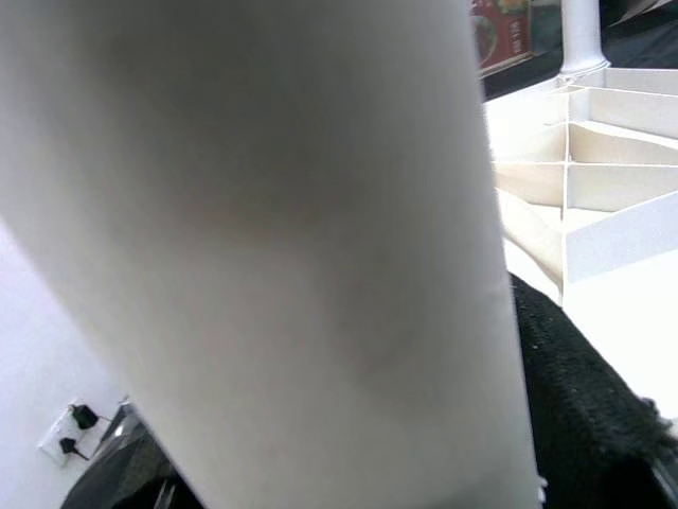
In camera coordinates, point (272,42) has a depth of 44 millimetres.
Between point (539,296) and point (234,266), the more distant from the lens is point (539,296).
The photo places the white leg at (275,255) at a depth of 51 millimetres.
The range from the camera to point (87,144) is 46 millimetres.
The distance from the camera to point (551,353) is 63 millimetres.
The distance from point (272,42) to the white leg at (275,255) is 23 millimetres.
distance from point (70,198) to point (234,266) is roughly 20 millimetres
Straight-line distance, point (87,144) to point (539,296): 70 millimetres.
